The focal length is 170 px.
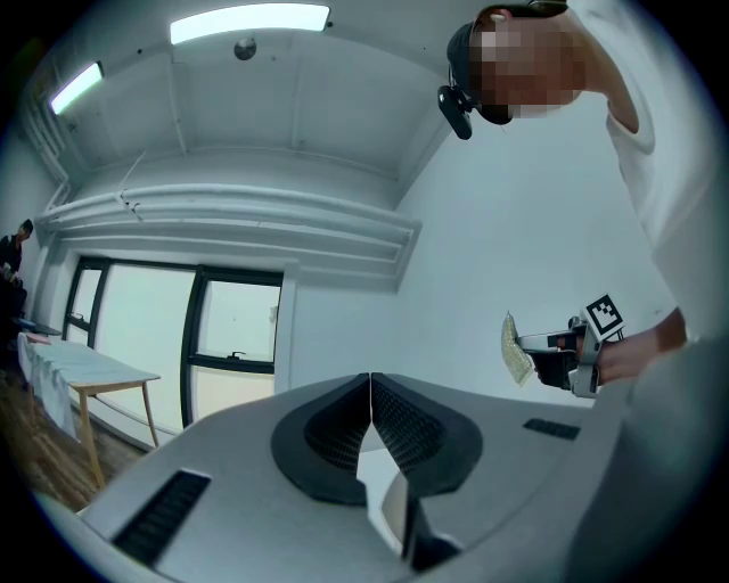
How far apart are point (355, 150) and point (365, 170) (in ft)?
0.874

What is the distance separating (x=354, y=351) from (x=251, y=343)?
93.2cm

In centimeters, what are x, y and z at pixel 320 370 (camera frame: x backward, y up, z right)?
(-121.8, -61.3, -35.2)

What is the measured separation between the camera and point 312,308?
52.59 inches

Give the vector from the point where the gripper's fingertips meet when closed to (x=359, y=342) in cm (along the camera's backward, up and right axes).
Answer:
(-127.0, -37.4, -7.0)

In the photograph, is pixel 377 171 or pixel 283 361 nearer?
pixel 283 361

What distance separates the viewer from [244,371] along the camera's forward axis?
1.208 m

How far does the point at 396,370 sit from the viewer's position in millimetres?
1410

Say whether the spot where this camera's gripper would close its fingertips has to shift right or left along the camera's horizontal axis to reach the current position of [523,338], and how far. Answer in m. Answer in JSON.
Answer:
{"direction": "right", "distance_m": 0.260}

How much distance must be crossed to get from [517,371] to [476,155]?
116.9 cm

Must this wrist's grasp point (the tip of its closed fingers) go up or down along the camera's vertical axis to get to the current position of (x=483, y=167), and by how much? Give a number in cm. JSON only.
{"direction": "up", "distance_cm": 74.4}

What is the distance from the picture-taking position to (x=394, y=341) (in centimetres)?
148.3

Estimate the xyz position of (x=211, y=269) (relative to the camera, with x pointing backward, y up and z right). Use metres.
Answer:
(-1.316, 0.202, -1.490)

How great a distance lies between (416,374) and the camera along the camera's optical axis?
3.910ft

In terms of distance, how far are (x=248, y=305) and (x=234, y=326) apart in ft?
0.761

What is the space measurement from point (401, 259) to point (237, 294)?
1.585 meters

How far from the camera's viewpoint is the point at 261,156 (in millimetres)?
1456

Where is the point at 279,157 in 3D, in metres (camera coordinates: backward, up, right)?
(-1.527, 1.490, -0.977)

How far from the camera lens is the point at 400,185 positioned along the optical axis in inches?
74.18

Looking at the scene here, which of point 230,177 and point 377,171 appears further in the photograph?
point 377,171

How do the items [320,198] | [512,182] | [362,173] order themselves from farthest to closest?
[362,173] → [320,198] → [512,182]

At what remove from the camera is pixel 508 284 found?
0.636 m

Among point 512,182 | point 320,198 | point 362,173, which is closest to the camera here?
point 512,182

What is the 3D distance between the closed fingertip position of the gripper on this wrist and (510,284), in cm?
81.2

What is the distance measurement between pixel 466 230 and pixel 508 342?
33.26 inches

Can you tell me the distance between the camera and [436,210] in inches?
44.76
